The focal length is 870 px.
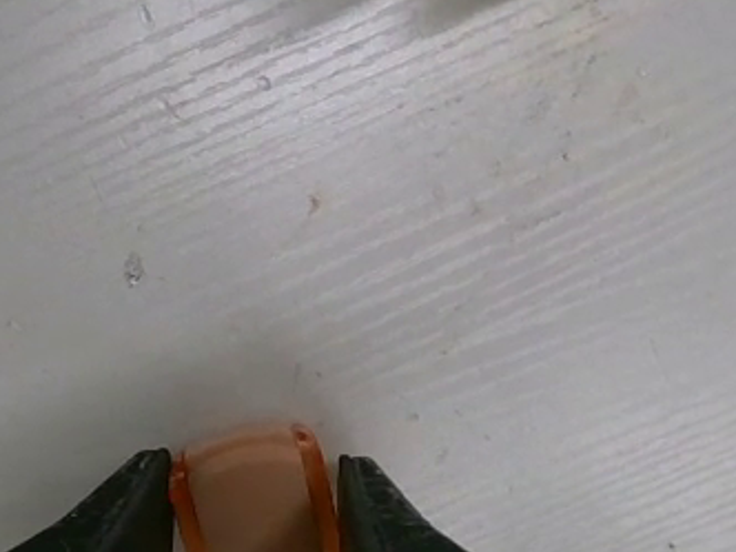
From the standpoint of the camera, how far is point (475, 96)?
154mm

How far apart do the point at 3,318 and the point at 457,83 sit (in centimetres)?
8.7

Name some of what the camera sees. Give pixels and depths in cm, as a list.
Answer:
- tabletop (238, 125): 14.8 cm

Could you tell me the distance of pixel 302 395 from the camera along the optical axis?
15.1 centimetres

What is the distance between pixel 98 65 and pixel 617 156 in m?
0.090

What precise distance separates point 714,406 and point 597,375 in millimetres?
23

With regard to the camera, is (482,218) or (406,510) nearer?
(406,510)

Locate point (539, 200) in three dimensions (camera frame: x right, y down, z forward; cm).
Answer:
(2.9, -1.3, 15.7)

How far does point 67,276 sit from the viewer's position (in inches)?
5.67

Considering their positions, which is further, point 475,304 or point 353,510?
point 475,304

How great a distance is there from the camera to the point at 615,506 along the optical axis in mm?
160

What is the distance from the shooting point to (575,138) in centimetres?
15.7

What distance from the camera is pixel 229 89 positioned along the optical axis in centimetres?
14.8

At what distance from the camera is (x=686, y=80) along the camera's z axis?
16.0cm

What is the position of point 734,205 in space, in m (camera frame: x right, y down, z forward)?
(0.065, -0.012, 0.162)

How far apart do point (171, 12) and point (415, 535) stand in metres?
0.095

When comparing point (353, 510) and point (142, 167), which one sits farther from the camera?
point (142, 167)

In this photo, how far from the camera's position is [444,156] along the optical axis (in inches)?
6.06
